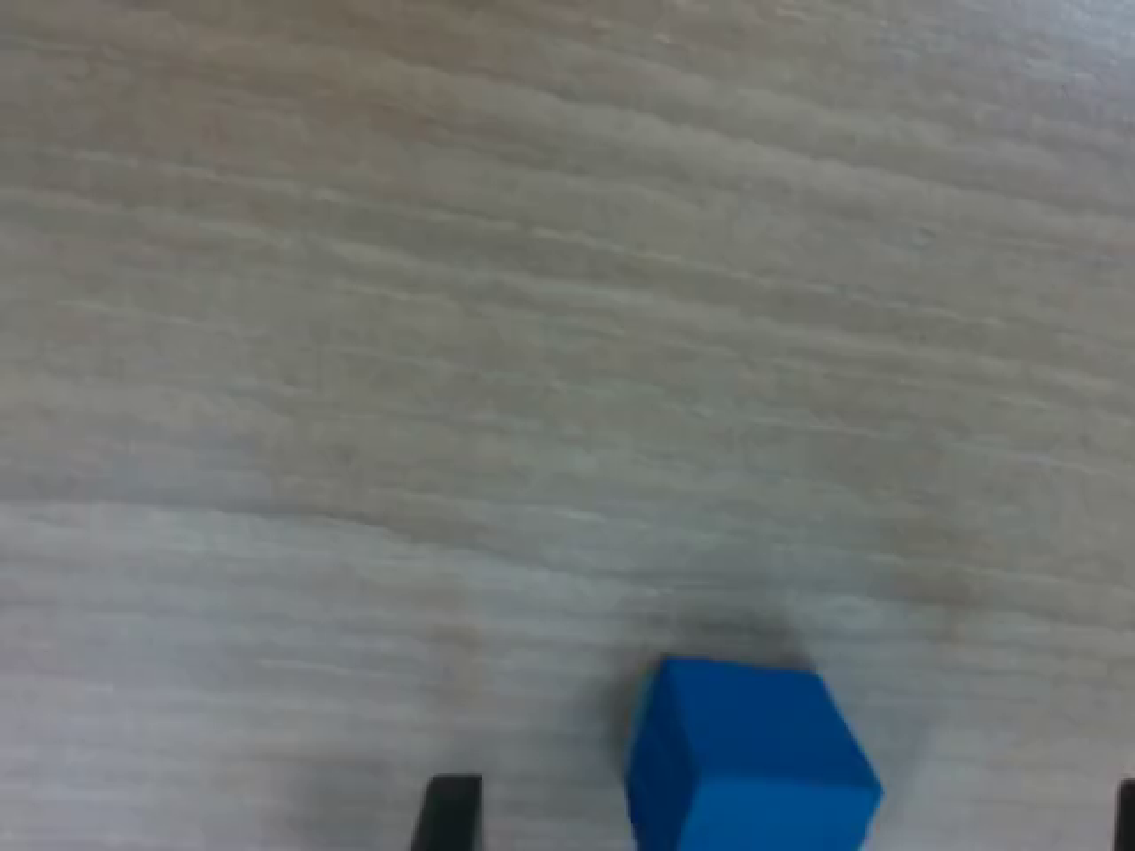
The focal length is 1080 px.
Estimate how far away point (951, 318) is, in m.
0.143
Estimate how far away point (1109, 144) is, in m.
0.136
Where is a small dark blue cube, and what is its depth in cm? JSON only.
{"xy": [747, 757], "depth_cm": 14.1}
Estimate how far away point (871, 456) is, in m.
0.150
